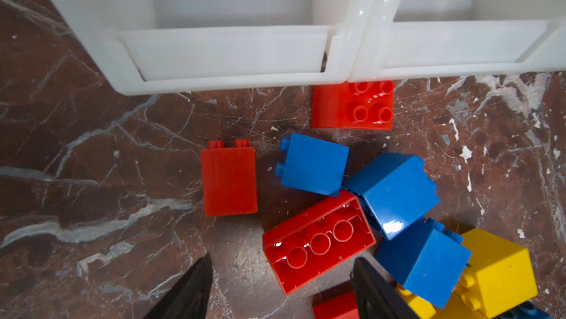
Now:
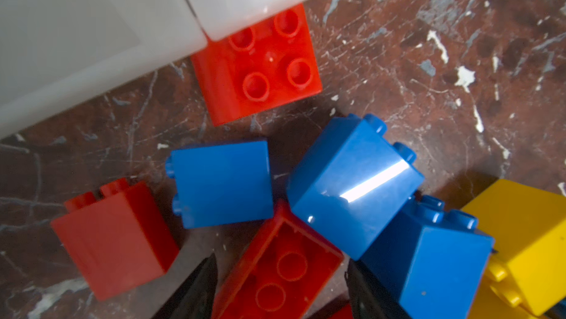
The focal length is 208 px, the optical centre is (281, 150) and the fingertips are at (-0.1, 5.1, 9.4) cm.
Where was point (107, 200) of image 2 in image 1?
[237, 149]
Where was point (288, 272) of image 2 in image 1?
[337, 233]
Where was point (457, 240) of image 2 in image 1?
[450, 246]
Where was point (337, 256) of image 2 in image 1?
[371, 238]
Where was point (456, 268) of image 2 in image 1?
[446, 264]
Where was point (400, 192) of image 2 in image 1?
[426, 203]
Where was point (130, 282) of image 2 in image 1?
[230, 210]
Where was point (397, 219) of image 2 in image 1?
[417, 223]
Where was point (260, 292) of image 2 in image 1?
[316, 236]
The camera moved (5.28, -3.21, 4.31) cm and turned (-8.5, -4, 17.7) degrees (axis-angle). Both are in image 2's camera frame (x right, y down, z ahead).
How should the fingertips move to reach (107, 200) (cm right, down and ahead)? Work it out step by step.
In image 1: (237, 149)
Lens distortion: small
Corrected for the turn = (237, 149) rotated by (8.5, 4, -17.7) degrees = (249, 130)
Shift in x = 249 - 107 = 142 px
Pixels from centre = 249 - 281 = -32 px
Depth = (focal length · move right - pixels from centre · move ahead) / shift = (208 · 5.28 - (-32) · 4.31) / 142 = (1098.24 - (-137.92)) / 142 = 1236.16 / 142 = 8.7 cm
Right of the camera = (x - centre x) · depth / focal length = (107 - 281) · 8.7 / 208 = -7.3 cm
Down from the camera = (y - centre y) · depth / focal length = (200 - 150) · 8.7 / 208 = 2.1 cm
Offset = (right, down, depth) - fingertips = (-7.3, 2.1, 8.7) - (-0.1, 5.1, 9.4) = (-7.2, -3.0, -0.7) cm
Would the fingertips close on that exact spot? no
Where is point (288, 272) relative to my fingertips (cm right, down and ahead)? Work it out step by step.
In image 1: (337, 233)
Lens distortion: small
Corrected for the turn = (337, 233) rotated by (8.5, 4, -17.7) degrees = (368, 179)
Shift in y = 179 - 272 = -93 px
Pixels from centre = 179 - 150 = 29 px
Depth = (focal length · move down - pixels from centre · move ahead) / shift = (208 · (-3.21) - 29 · 4.31) / (-93) = (-667.68 - 124.99) / (-93) = -792.67 / (-93) = 8.5 cm
Right of the camera ≈ 0.3 cm
Down from the camera ≈ 4.6 cm
Offset = (right, down, depth) - fingertips = (0.3, 4.6, 8.5) - (-0.1, 5.1, 9.4) = (0.4, -0.5, -0.9) cm
Would the fingertips close on that exact spot? yes
